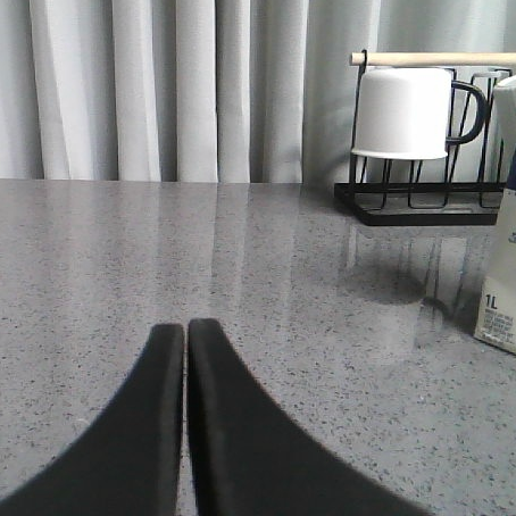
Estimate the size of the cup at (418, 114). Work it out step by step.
Physical span ≈ 12.7 cm
Edges: (357, 114), (485, 114)
Apparent span = 485 - 357 = 128 px
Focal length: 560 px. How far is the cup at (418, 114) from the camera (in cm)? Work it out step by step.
Distance from the camera = focal length × physical span / apparent span = 560 × 12.7 / 128 = 55.6 cm
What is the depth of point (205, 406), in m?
0.08
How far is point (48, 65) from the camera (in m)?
0.73
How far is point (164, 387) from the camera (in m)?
0.09
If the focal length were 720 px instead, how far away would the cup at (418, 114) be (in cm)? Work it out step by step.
Distance from the camera = focal length × physical span / apparent span = 720 × 12.7 / 128 = 71.4 cm
